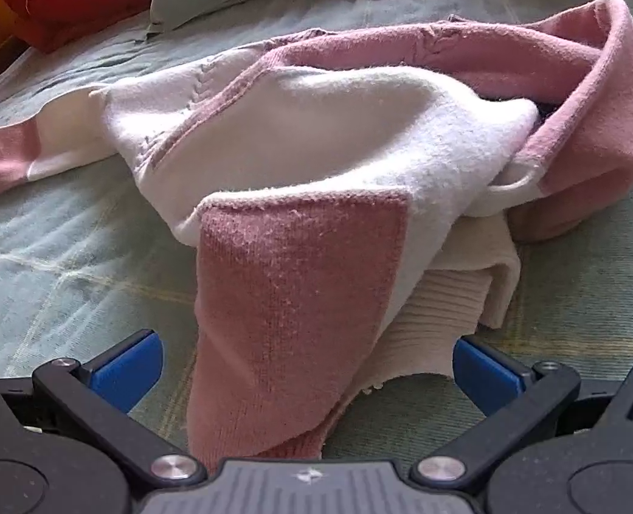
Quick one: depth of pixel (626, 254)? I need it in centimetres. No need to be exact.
about 19 centimetres
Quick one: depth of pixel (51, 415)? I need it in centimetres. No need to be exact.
about 8 centimetres
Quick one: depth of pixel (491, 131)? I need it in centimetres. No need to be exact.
about 17 centimetres
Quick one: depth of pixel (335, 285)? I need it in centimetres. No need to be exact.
about 15 centimetres
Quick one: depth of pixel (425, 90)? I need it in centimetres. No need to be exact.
about 18 centimetres
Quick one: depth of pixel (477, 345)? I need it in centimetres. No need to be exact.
about 12 centimetres
